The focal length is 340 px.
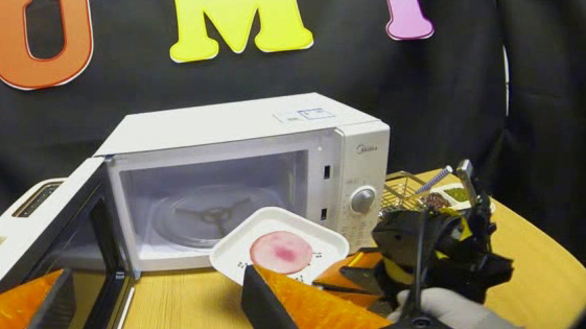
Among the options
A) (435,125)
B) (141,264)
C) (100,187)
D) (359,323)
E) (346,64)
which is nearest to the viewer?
(359,323)

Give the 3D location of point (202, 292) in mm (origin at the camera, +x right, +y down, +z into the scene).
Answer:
(-115, 213, 439)

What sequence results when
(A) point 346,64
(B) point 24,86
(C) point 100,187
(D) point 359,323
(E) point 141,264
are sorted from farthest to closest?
1. (A) point 346,64
2. (B) point 24,86
3. (E) point 141,264
4. (C) point 100,187
5. (D) point 359,323

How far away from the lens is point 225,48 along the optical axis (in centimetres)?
70.3

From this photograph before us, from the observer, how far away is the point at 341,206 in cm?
47.0

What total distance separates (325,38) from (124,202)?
634 millimetres

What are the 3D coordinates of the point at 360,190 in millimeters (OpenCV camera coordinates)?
(99, 42, 471)

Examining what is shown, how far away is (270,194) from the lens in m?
0.61

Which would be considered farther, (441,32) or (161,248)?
(441,32)

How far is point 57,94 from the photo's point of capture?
57.5cm

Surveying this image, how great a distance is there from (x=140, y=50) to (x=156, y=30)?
6.3 centimetres

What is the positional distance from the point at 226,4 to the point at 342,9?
29.7cm

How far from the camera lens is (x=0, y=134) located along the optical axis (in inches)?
20.71

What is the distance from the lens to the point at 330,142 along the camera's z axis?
45.0 centimetres

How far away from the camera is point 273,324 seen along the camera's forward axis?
113 mm

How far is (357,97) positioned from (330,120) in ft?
1.31

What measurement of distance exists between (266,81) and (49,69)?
50.4 cm

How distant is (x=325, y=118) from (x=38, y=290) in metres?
0.43

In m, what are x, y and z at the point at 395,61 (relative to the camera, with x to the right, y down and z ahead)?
(0.292, -0.291, 0.831)

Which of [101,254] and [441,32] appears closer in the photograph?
[101,254]

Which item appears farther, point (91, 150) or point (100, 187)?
point (91, 150)

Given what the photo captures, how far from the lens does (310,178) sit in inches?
18.25

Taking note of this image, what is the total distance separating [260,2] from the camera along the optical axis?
0.70m
